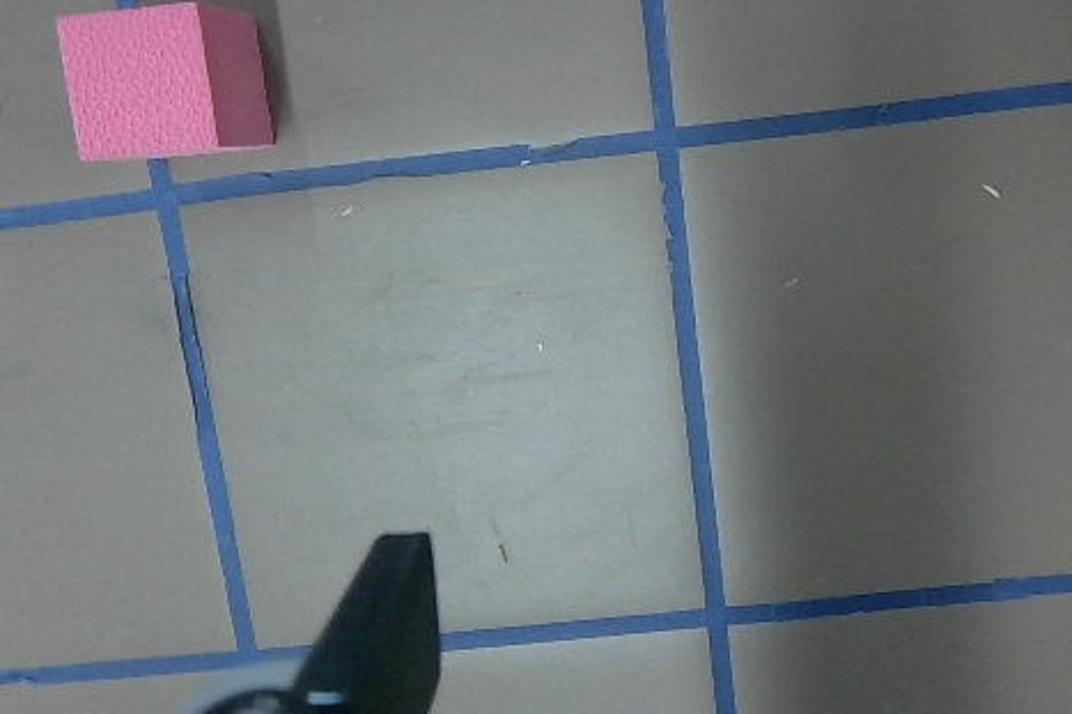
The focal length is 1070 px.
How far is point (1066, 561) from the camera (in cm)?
53.0
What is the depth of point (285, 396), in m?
0.527
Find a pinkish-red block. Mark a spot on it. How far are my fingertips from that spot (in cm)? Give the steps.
Where the fingertips would meet: at (757, 548), depth ≈ 15.9 cm
Pinkish-red block: at (164, 79), depth ≈ 44.4 cm
Forward = object depth - fingertip depth = 44.4 - 15.9 = 28.5 cm
Right of the fingertips ≈ -22.5 cm
Down from the fingertips ≈ -12.5 cm
Straight-line distance = √(forward² + right² + down²) = √(28.5² + (-22.5)² + (-12.5)²) = 38.4 cm
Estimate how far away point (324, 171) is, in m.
0.508
